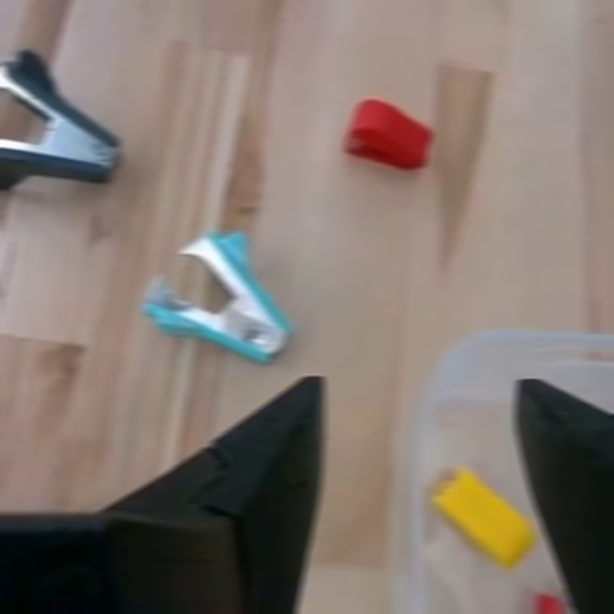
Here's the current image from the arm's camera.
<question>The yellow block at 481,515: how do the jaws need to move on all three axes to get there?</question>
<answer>3.3 centimetres to the right, 9.2 centimetres down, 7.7 centimetres forward</answer>
